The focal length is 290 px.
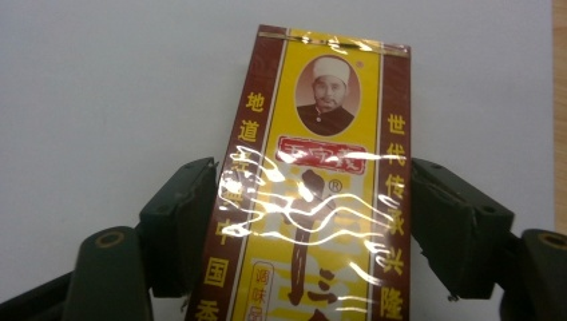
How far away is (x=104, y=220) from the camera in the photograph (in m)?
0.11

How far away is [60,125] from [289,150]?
103 mm

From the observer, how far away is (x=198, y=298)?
0.07m

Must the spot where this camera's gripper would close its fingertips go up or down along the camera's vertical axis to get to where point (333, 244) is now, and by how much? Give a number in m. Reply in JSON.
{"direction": "down", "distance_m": 0.017}

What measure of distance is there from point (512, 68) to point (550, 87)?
1.8 centimetres

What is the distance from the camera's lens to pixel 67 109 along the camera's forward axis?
126mm

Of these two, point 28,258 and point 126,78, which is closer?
point 28,258

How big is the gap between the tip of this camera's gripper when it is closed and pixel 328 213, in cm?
2.8

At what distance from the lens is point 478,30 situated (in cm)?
14.5

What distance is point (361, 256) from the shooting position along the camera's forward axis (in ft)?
0.27

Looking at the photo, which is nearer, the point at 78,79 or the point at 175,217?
the point at 175,217

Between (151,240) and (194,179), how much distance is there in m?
0.02

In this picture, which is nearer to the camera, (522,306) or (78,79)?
(522,306)

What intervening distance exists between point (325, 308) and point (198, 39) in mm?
128

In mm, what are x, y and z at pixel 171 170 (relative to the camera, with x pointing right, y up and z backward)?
(-45, -4, -117)

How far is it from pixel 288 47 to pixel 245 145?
40 millimetres

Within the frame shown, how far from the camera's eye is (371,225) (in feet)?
0.28

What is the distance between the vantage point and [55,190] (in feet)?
0.37

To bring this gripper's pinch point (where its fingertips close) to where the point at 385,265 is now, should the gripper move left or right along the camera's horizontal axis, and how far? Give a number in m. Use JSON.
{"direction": "right", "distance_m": 0.020}

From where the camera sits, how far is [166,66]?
0.14 metres

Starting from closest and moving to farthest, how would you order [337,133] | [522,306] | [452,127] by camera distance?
[522,306], [337,133], [452,127]

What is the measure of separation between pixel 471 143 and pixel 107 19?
0.593 ft

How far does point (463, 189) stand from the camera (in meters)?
0.07

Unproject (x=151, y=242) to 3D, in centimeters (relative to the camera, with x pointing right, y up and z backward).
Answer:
(-2.8, -1.8, -6.3)

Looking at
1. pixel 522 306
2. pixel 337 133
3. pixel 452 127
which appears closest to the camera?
pixel 522 306

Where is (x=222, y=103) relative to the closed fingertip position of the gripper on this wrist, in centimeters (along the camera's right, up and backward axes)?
(-3.5, 3.1, -1.6)

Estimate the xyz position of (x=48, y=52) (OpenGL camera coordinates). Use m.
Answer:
(-0.111, 0.051, -0.137)
